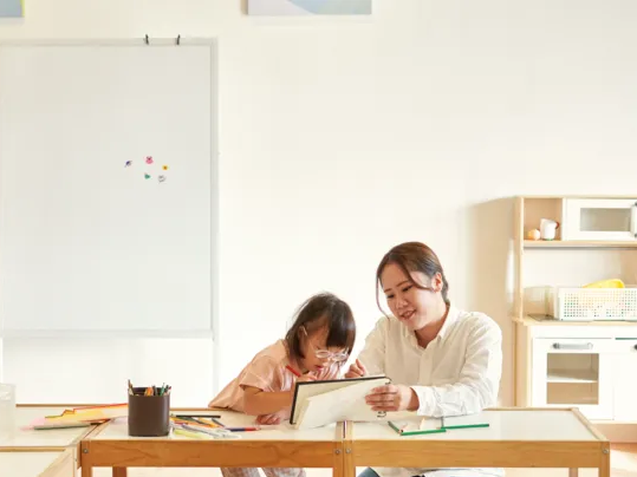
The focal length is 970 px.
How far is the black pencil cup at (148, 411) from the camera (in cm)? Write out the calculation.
Endpoints: (149, 386), (149, 437)
Physical size ~ 11.9 cm
Size in the image = 437 - 386 = 51 px
Depth = focal length * physical size / size in the image = 970 * 11.9 / 51 = 226.3 cm
